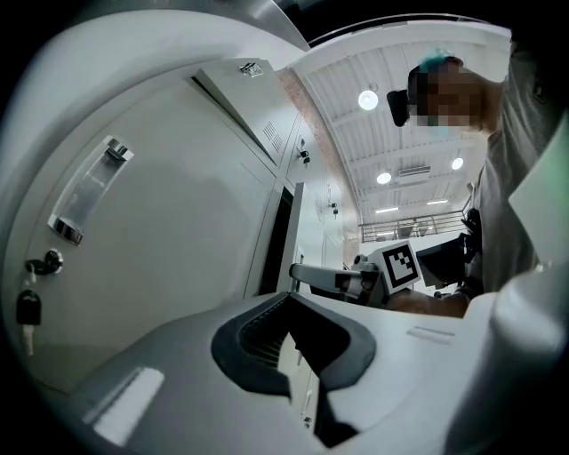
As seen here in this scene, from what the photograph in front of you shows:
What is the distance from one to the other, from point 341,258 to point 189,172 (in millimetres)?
735

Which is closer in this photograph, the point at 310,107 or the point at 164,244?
the point at 164,244

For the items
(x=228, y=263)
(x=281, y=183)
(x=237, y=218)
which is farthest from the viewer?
(x=281, y=183)

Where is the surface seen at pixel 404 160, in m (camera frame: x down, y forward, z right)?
(-2.533, 3.853, 4.527)

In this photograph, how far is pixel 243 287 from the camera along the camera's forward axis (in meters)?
0.19

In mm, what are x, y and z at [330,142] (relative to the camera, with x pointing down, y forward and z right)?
(-2269, 3197, 1195)

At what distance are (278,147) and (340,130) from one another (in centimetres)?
488.2

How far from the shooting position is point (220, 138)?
0.592 ft

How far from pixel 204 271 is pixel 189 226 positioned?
0.06 metres

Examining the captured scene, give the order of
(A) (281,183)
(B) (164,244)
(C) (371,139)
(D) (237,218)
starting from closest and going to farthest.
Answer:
(B) (164,244) < (D) (237,218) < (A) (281,183) < (C) (371,139)

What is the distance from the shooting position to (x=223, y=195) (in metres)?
0.18

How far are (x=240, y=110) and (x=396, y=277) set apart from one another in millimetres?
384

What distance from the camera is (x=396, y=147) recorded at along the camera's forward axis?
3.60 meters

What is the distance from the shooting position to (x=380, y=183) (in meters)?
4.96

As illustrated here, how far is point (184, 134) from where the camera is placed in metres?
0.13

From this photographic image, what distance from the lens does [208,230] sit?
0.15m

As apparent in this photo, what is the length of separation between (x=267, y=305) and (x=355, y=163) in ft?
19.11

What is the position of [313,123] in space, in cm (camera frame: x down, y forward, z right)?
(-202.7, 225.0, 53.8)

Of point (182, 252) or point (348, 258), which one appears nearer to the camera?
point (182, 252)

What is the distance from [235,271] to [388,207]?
7540 mm

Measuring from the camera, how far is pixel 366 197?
563.3 centimetres

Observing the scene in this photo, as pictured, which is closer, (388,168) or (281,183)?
(281,183)

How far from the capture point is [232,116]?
202 millimetres
